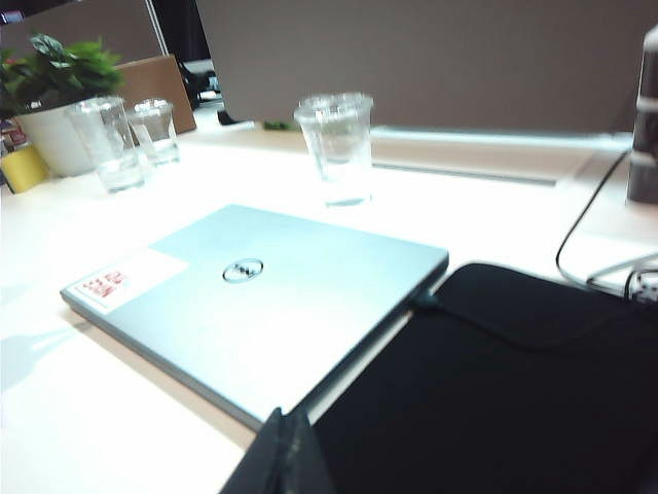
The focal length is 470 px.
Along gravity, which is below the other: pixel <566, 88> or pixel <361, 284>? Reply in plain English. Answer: Pixel <361, 284> is lower.
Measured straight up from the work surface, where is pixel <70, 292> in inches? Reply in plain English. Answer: It's 0.8 inches up.
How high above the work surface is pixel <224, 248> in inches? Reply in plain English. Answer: Its height is 0.8 inches.
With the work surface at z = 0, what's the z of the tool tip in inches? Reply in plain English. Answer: The drop is 6.2 inches.
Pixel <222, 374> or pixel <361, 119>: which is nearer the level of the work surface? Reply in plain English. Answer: Pixel <222, 374> is lower.
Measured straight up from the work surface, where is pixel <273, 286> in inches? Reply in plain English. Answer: Its height is 0.7 inches.
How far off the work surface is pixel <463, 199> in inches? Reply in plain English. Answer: Its height is 0.0 inches.
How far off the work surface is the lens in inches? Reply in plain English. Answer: It's 9.2 inches up.
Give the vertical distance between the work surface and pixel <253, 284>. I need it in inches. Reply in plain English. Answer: Its height is 0.8 inches.
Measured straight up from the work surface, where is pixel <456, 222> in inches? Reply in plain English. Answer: Its height is 0.0 inches.
